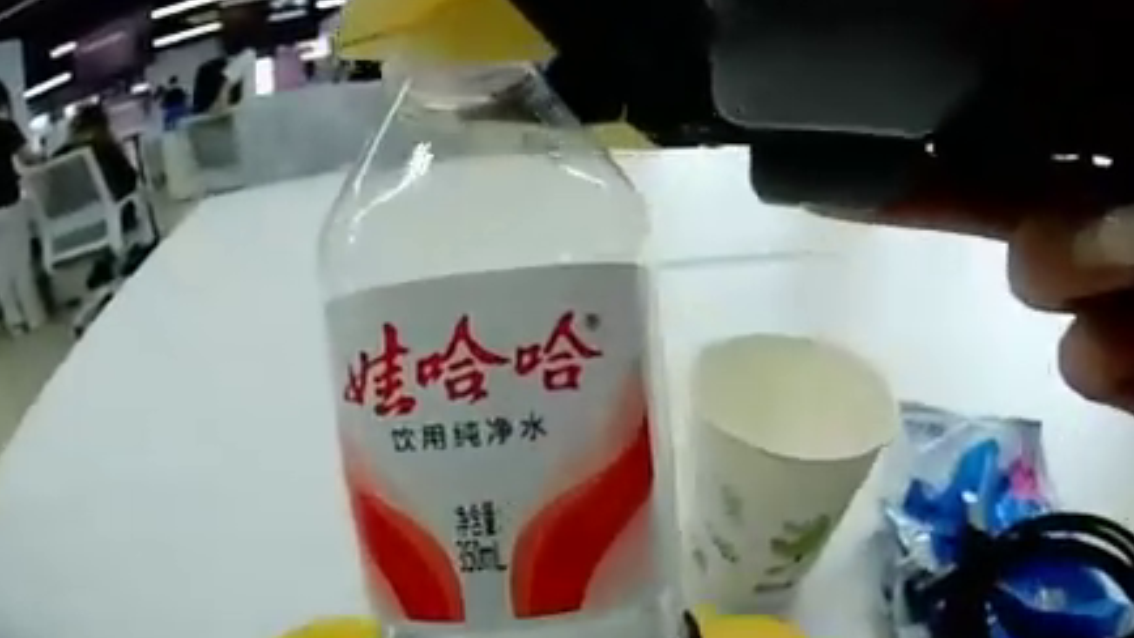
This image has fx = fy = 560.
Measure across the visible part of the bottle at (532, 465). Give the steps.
Real span ≈ 4.3 cm
Edge pixels: (348, 482), (653, 454)
Span in the image = √((653 − 348)² + (482 − 454)²) = 306 px
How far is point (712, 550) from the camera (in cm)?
16.4
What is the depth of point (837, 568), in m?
0.186
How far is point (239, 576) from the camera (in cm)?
19.3
